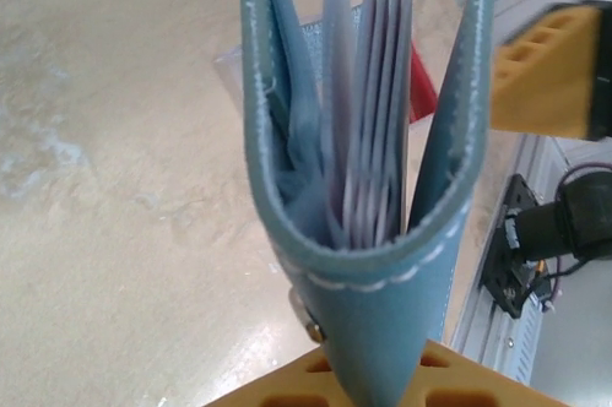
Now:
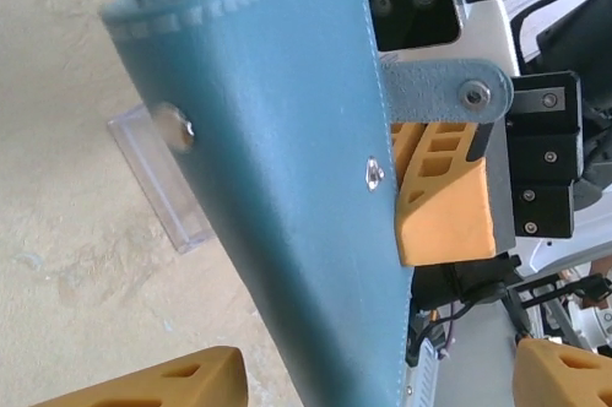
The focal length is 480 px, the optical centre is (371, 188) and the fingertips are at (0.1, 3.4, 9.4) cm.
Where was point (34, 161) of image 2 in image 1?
[148, 101]
